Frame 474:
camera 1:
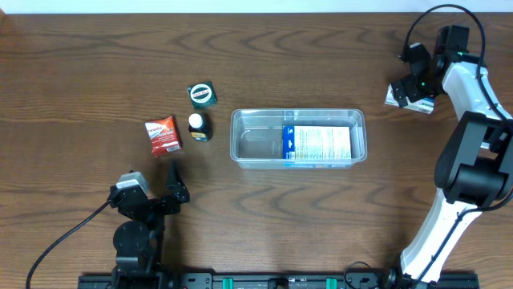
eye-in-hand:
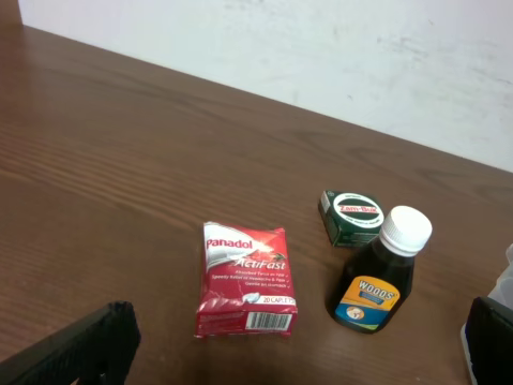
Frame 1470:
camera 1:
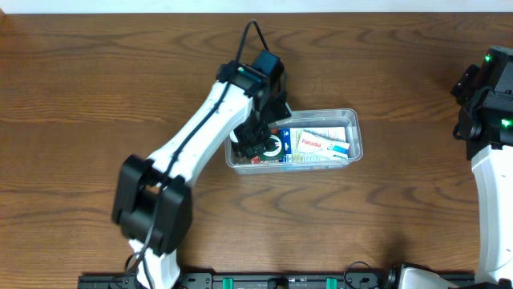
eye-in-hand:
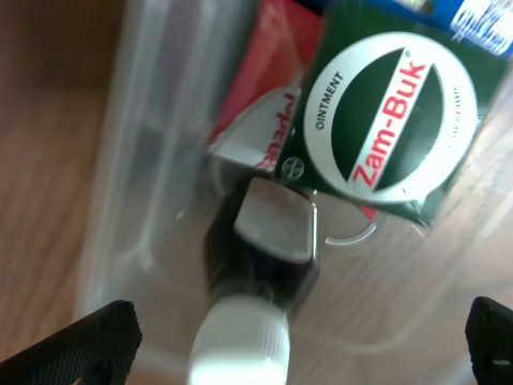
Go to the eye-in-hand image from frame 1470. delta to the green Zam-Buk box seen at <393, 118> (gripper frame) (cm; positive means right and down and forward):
(3.4, -4.4, 4.3)
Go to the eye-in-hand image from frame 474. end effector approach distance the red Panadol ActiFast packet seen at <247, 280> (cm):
12.7
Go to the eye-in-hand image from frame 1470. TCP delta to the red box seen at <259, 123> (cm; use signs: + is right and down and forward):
(-1.3, -3.6, 6.9)
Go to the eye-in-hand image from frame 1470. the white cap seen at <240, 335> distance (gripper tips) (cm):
1.7
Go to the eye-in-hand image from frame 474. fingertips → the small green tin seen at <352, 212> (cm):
27.3
